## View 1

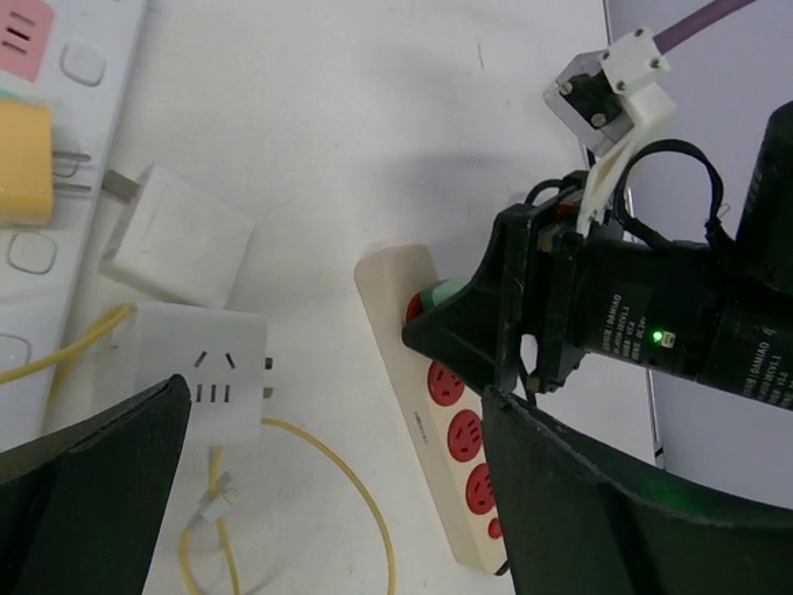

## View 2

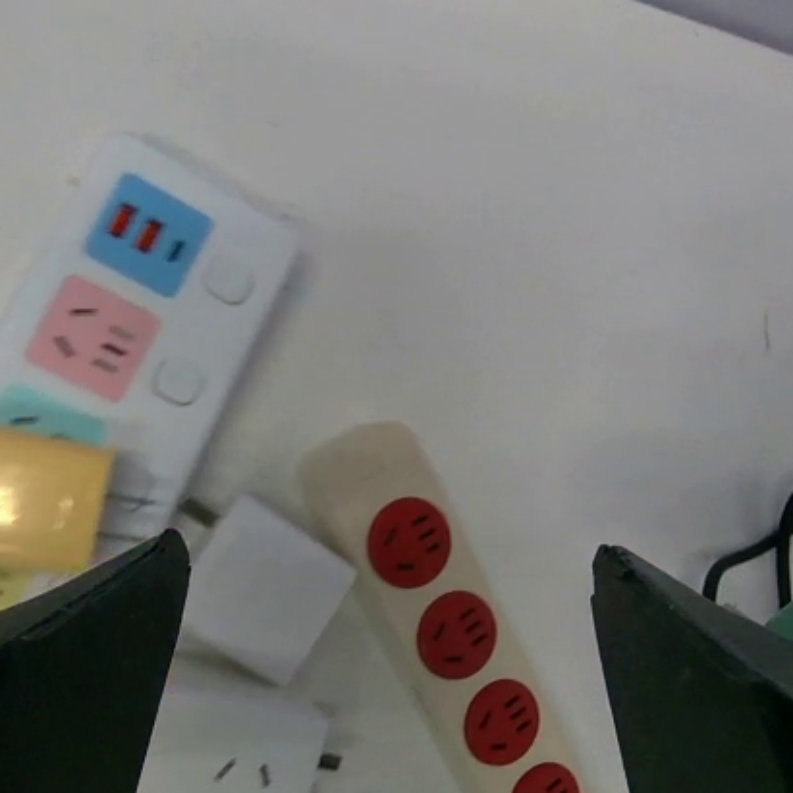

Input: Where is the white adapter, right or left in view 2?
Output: left
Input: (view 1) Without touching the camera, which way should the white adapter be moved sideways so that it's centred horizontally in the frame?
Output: right
